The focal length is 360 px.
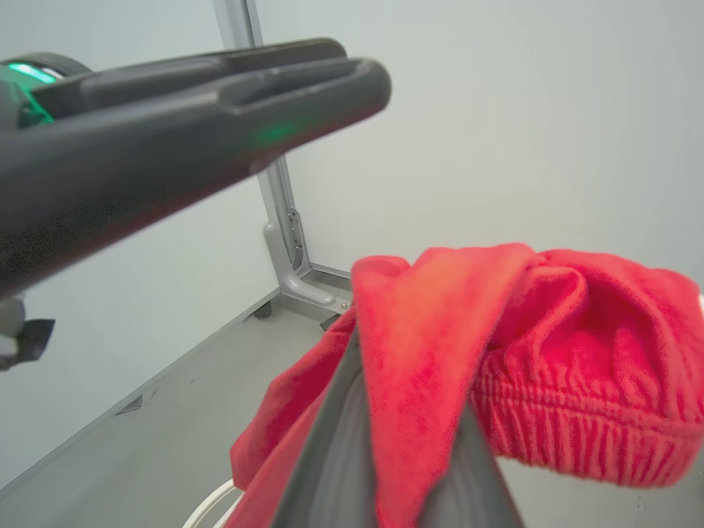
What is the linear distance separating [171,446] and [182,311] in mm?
232

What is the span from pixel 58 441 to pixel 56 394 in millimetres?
83

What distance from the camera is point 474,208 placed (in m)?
0.626

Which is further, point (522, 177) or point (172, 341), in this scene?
point (172, 341)

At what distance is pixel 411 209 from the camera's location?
0.707 metres

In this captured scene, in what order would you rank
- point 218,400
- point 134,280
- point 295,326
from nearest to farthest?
1. point 134,280
2. point 218,400
3. point 295,326

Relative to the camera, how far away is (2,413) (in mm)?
511

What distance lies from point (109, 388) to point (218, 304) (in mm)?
224

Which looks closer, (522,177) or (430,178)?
(522,177)

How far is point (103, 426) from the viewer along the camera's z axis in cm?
66.4

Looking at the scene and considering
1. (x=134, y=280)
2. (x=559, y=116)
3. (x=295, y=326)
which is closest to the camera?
(x=559, y=116)

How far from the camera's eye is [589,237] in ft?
1.754

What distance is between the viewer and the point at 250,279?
0.797 m

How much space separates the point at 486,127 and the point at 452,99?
0.236 feet

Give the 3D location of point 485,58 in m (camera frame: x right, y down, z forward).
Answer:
(0.197, -0.304, 0.505)

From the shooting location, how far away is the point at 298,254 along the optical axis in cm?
94.2

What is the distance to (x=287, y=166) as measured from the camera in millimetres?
838

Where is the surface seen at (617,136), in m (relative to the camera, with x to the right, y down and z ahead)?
(0.365, -0.177, 0.454)

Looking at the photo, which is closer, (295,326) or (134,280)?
(134,280)

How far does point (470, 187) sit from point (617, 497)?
0.512m

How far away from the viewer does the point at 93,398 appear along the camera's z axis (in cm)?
60.2

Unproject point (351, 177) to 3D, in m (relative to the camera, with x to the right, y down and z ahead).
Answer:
(0.002, -0.180, 0.754)

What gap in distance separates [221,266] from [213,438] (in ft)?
1.027
